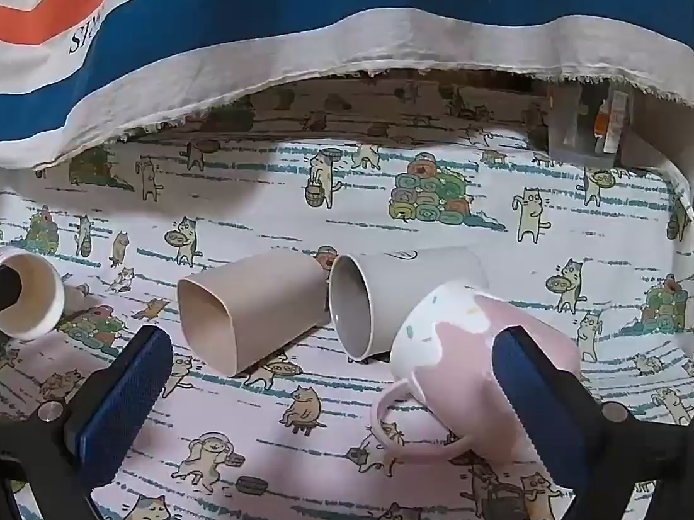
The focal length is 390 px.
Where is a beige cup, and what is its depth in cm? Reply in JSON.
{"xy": [240, 310], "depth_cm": 24.7}
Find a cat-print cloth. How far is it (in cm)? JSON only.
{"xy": [257, 491], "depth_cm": 16.2}
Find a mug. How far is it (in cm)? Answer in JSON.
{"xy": [439, 358], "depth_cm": 19.1}
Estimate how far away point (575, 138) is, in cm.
30.5
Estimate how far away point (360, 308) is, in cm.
32.6
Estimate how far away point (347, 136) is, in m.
0.390
